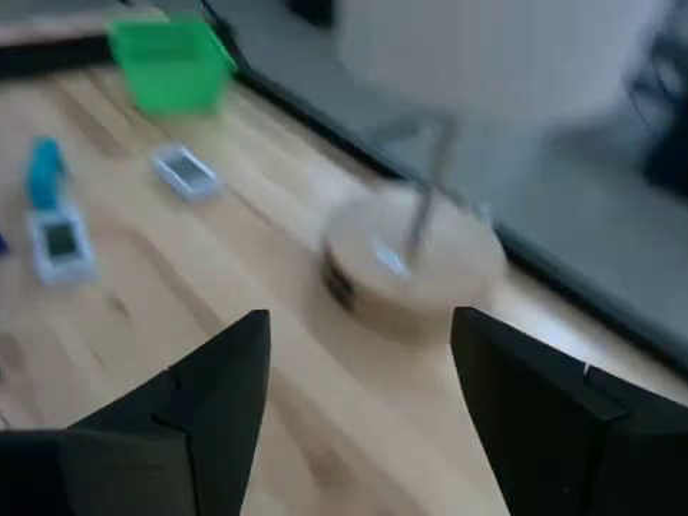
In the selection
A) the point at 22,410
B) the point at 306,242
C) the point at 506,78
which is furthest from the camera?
the point at 306,242

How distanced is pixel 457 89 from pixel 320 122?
0.334 meters

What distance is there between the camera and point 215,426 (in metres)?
0.068

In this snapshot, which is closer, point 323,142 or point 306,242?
point 306,242

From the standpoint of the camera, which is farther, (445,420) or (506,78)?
(445,420)

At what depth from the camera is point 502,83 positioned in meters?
0.199

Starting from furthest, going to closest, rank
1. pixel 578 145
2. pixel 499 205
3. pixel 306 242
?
pixel 578 145 → pixel 499 205 → pixel 306 242

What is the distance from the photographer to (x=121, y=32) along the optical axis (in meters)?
0.541

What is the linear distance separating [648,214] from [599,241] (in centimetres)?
43.1

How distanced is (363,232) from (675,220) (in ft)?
7.658

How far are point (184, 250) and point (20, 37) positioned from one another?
1.411 ft

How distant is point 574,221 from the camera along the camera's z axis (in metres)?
2.006

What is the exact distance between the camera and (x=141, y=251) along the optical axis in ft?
1.161

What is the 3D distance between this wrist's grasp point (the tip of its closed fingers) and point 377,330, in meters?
0.227

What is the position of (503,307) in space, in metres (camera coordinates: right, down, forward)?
(0.125, 0.039, 0.369)

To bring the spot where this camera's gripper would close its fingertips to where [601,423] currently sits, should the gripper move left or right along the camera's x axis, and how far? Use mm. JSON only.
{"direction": "right", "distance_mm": 26}

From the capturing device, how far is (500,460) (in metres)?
0.085

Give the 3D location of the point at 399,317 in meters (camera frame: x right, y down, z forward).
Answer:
(0.037, 0.041, 0.320)

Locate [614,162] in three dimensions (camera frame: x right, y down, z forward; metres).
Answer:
(1.421, -0.502, 2.479)

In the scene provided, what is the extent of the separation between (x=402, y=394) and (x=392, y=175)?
0.241 meters

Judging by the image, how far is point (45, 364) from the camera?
0.274m

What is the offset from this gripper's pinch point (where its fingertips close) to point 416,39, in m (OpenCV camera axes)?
(0.024, -0.112, 0.090)

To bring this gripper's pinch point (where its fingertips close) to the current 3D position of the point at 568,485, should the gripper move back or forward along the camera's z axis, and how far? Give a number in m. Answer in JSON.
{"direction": "back", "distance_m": 0.043}

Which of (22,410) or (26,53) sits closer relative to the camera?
(22,410)

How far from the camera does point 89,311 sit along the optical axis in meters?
0.306

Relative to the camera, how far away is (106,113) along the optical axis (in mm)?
491

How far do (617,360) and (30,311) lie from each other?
0.415 m
